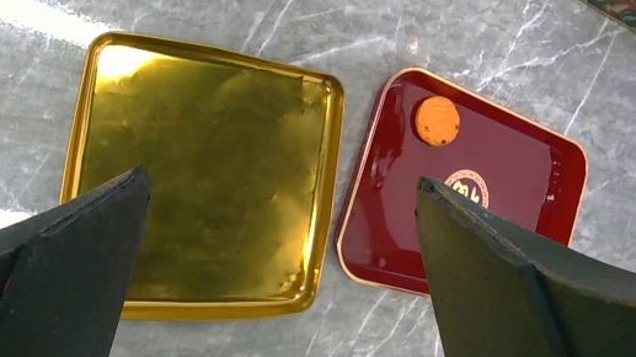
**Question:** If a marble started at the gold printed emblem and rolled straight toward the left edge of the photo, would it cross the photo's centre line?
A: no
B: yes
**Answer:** B: yes

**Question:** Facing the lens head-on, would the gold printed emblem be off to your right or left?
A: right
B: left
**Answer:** B: left

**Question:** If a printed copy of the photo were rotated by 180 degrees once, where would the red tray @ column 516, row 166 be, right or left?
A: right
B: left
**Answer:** B: left

